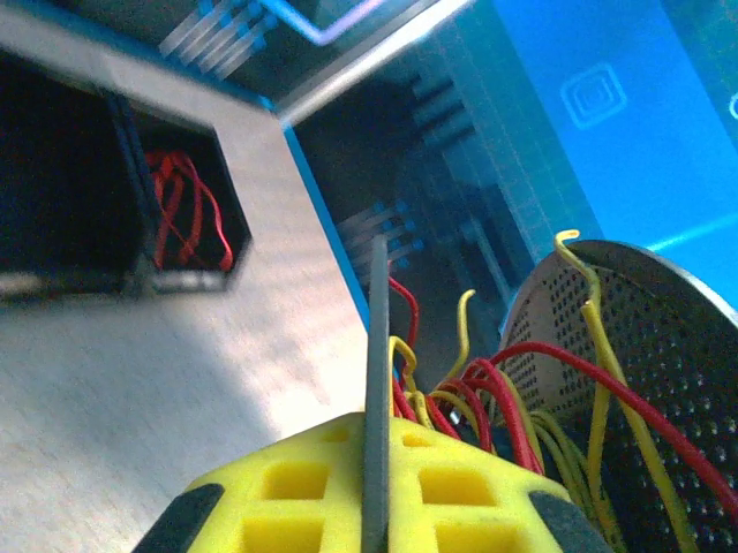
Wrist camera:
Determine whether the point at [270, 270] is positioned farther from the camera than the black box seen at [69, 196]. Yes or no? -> yes
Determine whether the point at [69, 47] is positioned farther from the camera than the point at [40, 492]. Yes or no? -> yes
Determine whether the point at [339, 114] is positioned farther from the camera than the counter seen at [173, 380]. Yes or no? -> yes
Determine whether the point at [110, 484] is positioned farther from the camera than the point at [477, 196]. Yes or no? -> no
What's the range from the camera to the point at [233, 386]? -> In this image, the depth of the point at [233, 386] is roughly 476 millimetres.
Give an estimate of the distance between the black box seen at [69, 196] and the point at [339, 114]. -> Taking depth into account, the black box seen at [69, 196] and the point at [339, 114] are 548 millimetres apart.
